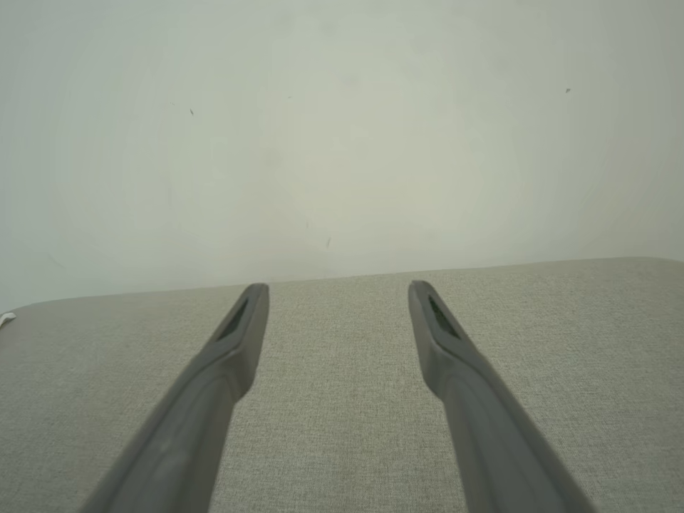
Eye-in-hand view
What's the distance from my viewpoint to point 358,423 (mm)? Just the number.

243

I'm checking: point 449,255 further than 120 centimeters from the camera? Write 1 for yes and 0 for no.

0

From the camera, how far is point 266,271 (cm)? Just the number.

68.1

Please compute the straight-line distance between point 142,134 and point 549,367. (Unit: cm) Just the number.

69.1

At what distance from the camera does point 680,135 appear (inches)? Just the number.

19.8

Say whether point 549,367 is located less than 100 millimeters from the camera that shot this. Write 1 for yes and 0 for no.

0

